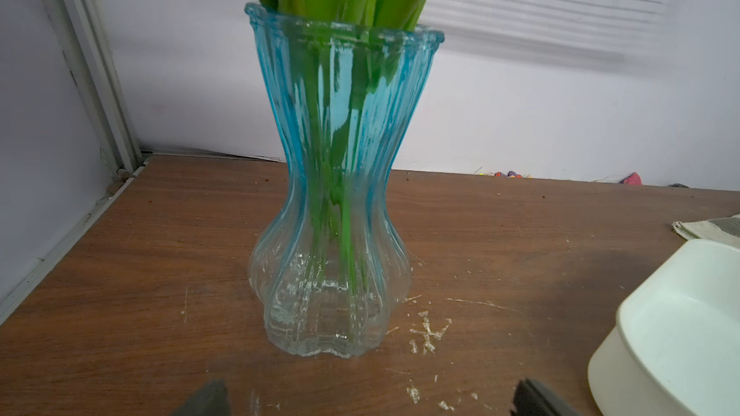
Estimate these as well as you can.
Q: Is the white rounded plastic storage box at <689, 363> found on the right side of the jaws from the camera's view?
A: Yes.
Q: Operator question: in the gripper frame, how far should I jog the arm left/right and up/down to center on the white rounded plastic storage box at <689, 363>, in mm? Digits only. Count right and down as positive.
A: 274, 124
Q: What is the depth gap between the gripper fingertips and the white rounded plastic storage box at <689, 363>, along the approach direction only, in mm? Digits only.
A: 114
